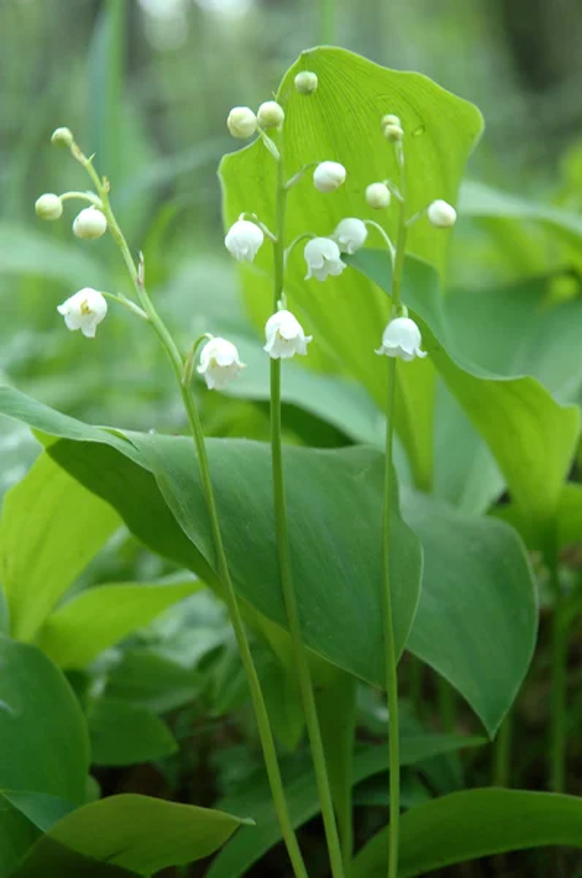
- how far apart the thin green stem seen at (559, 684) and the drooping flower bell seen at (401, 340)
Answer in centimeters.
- approx 11.7 cm
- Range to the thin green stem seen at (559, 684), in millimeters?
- 289 mm.
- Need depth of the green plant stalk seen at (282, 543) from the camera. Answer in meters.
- Looks like 0.216 m.
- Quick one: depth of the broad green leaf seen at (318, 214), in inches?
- 10.3 in from the camera.
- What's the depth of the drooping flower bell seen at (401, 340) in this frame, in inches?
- Estimated at 8.1 in.
